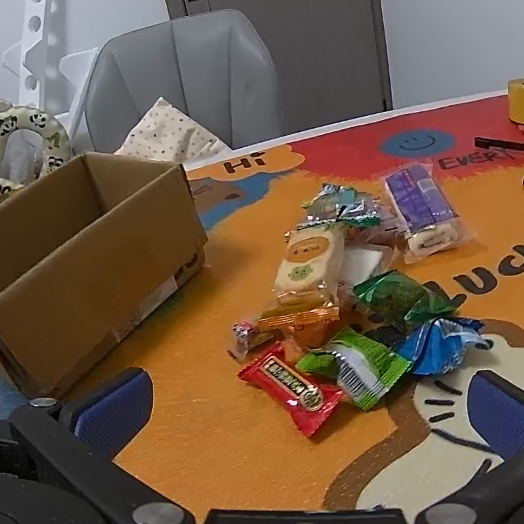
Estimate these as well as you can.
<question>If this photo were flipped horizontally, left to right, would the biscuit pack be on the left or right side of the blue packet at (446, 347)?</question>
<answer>right</answer>
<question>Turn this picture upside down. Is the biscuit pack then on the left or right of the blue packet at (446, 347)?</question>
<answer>right</answer>
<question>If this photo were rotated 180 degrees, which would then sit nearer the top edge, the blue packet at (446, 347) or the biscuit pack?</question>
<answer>the blue packet</answer>
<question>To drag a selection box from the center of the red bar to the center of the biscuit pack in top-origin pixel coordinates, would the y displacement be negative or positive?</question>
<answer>negative</answer>
